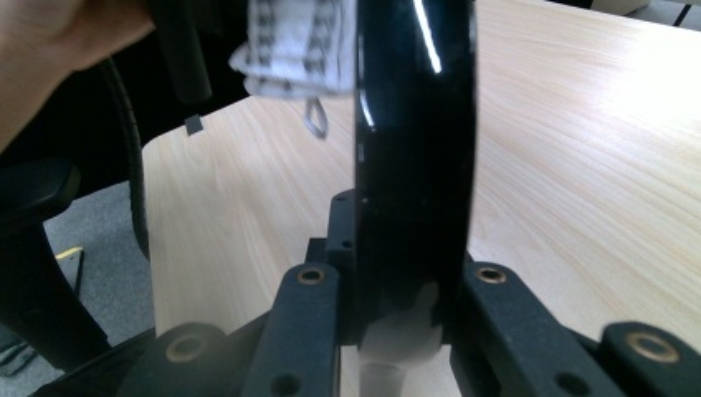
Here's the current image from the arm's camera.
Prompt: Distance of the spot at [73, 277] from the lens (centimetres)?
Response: Roughly 130.1 centimetres

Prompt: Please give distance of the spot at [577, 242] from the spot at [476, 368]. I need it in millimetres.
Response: Roughly 214 millimetres

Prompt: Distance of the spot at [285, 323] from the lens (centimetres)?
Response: Roughly 6.1 centimetres

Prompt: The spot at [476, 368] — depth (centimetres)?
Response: Roughly 7.1 centimetres

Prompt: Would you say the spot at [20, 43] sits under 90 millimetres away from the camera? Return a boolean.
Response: False

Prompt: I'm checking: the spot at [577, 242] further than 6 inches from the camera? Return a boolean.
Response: True

